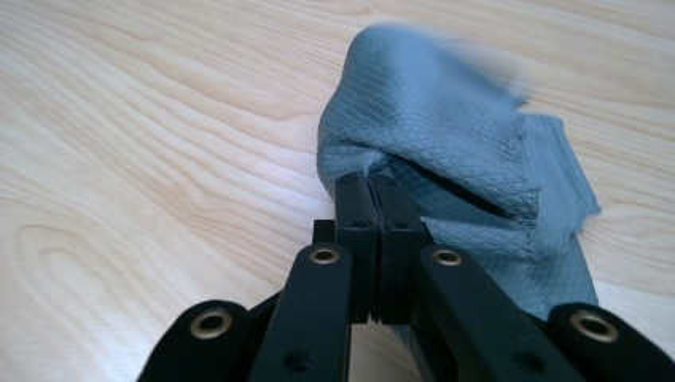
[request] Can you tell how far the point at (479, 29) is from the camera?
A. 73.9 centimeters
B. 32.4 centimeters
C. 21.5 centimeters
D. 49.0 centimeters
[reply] C
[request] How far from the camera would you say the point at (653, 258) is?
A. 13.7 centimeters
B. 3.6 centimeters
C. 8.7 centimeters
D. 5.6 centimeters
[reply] A
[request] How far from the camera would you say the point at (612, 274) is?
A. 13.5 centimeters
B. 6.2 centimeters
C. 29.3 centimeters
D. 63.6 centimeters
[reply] A
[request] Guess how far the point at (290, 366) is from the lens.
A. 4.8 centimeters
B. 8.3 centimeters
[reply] A
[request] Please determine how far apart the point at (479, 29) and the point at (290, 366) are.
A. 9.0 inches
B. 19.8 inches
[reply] A
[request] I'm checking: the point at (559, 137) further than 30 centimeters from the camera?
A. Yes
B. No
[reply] B
